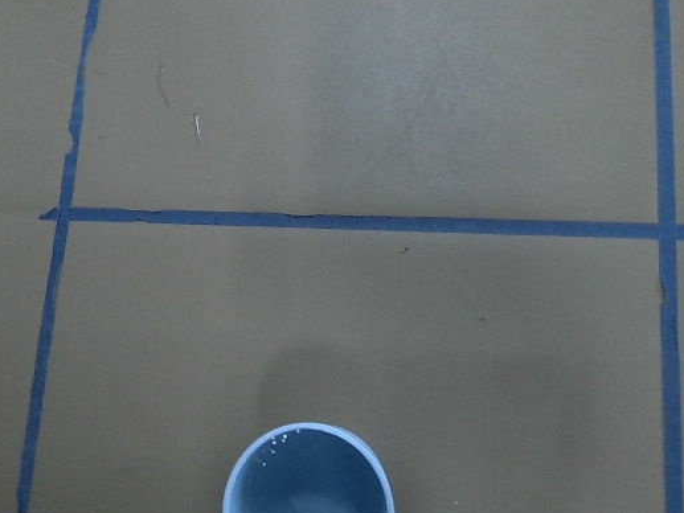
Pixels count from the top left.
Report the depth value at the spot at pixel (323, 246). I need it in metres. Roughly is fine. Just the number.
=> 0.39
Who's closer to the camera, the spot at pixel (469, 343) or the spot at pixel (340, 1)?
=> spot at pixel (469, 343)
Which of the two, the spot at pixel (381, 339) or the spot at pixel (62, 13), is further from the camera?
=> spot at pixel (62, 13)
